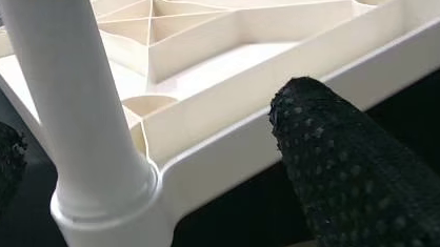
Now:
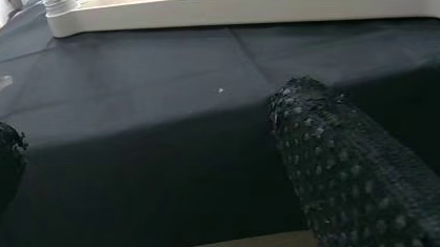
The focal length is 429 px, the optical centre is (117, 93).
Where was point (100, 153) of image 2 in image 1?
hidden
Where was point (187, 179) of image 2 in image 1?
hidden
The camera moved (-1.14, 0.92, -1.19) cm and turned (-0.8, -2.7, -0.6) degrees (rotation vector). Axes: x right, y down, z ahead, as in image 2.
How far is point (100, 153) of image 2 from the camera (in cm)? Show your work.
In image 1: hidden, so can't triangulate
Depth by eye ~ 32.9 cm
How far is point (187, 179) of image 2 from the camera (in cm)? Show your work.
In image 1: hidden, so can't triangulate
Depth by eye ~ 31.8 cm
